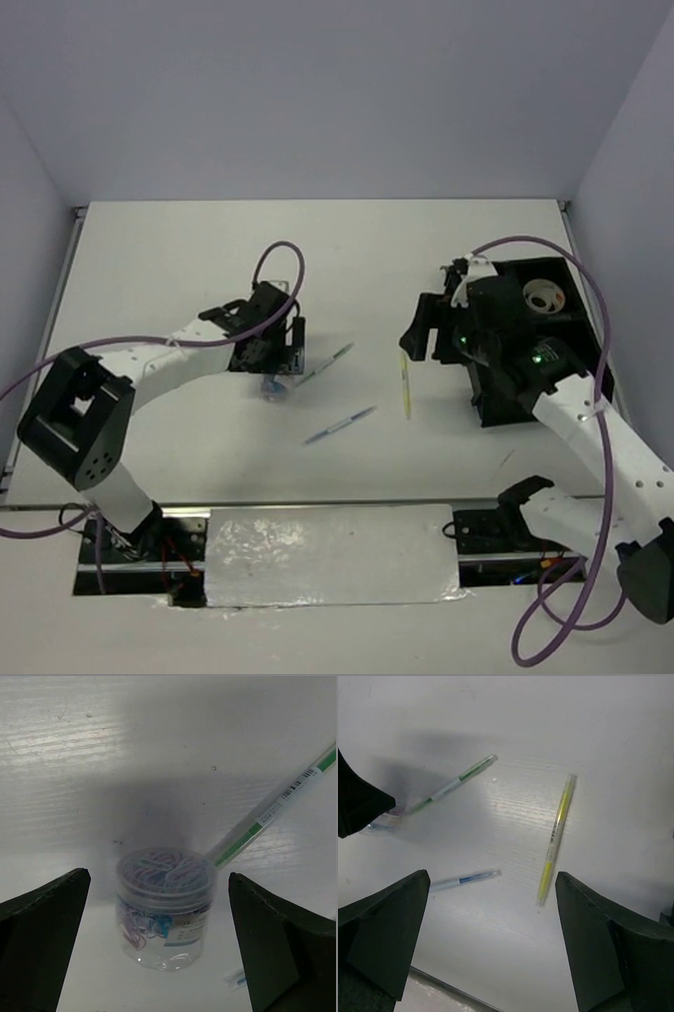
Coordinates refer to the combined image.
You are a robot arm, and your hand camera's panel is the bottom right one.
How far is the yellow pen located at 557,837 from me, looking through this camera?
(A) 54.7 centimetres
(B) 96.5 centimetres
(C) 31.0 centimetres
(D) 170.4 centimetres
C
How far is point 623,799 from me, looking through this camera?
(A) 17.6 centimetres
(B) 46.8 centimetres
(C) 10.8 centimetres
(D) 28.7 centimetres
D
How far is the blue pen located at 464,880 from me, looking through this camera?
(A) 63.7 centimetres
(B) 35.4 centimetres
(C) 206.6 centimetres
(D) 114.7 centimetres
B
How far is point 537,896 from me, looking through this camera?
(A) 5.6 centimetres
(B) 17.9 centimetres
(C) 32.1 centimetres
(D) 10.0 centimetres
C
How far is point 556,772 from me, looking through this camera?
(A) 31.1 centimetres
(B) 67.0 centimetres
A
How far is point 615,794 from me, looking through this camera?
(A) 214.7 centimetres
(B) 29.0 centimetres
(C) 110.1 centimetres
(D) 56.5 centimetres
B
